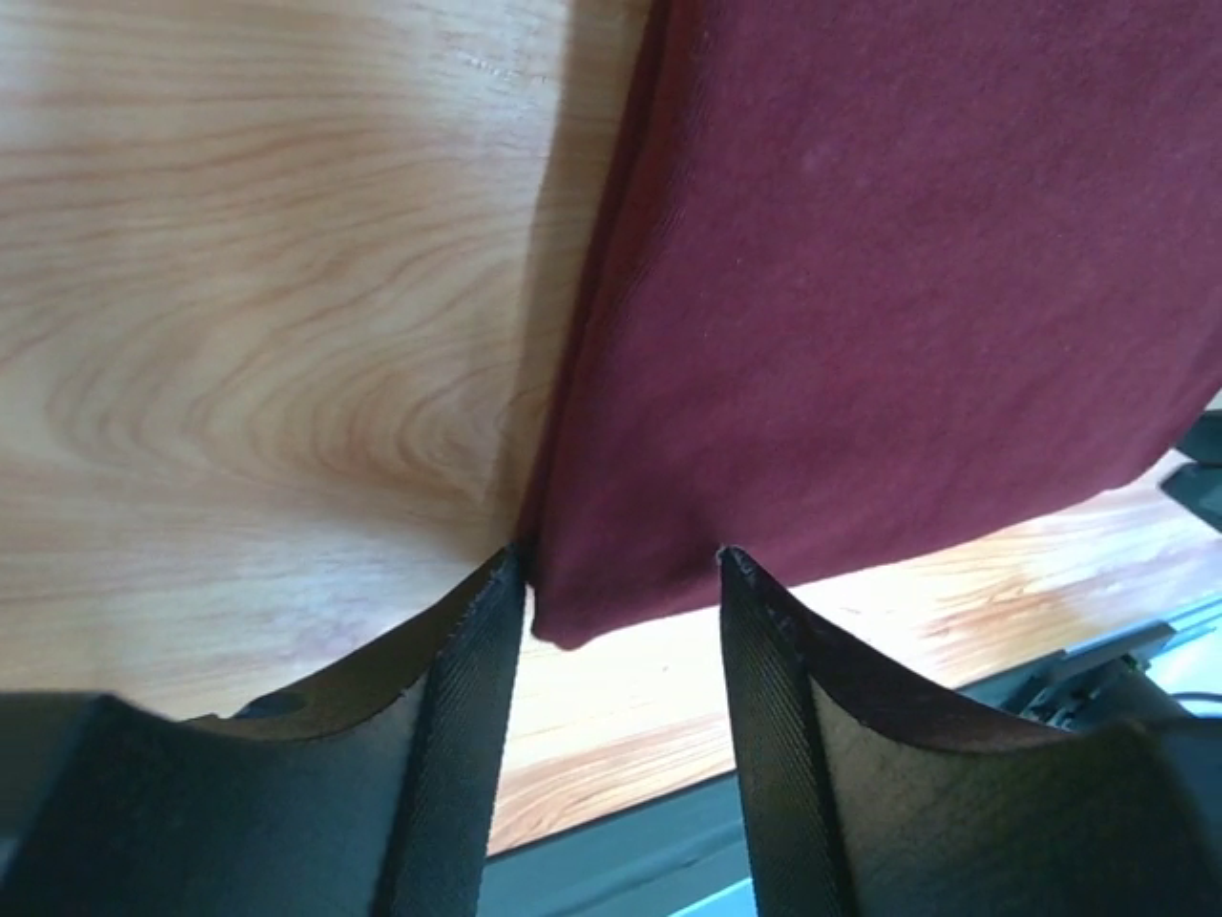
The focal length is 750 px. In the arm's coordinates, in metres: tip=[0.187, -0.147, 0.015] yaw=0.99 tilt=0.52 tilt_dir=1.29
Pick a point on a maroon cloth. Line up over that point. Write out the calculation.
Maroon cloth: pixel (902, 304)
Where the gripper would land: (613, 559)
Offset right in the image ≈ 0.062 m
Offset up in the image ≈ 0.043 m
Image right, in the arm's axes = (cos(yaw), sin(yaw)) = (cos(0.99), sin(0.99)) = (0.549, 0.836)
Image up, in the arm's axes = (-sin(yaw), cos(yaw)) = (-0.836, 0.549)
Move = offset right * image right + offset up * image up = 0.062 * (0.549, 0.836) + 0.043 * (-0.836, 0.549) = (-0.002, 0.075) m
New position = tip + move = (0.187, -0.147) + (-0.002, 0.075) = (0.185, -0.072) m
Distance to move = sqrt((-0.002)^2 + 0.075^2) = 0.075 m
Already lined up (within 0.02 m)? 0.075 >= 0.02, so no
